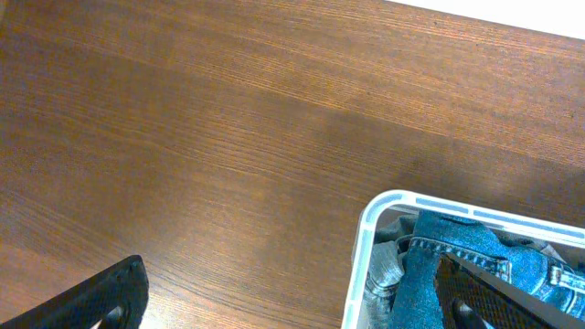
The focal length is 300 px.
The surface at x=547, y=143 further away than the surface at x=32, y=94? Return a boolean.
False
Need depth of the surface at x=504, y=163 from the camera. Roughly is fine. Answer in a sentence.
The depth of the surface at x=504, y=163 is 14 in.
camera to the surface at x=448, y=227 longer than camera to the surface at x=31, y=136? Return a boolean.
False
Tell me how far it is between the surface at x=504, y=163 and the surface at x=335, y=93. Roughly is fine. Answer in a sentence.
Measured point to point, the surface at x=504, y=163 and the surface at x=335, y=93 are 8 in apart.
